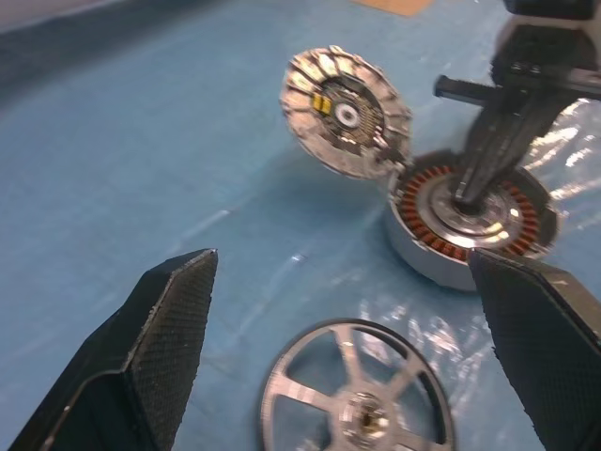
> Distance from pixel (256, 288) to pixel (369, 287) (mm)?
Roughly 65 millimeters.
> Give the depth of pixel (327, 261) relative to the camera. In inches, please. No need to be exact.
Roughly 9 inches.
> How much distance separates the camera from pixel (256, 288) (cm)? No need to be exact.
Roughly 22 centimeters.
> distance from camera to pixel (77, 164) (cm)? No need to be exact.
Roughly 29 centimeters.
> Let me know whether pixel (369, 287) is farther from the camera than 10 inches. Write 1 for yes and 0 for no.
0
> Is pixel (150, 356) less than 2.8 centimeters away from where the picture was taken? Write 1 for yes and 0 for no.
0
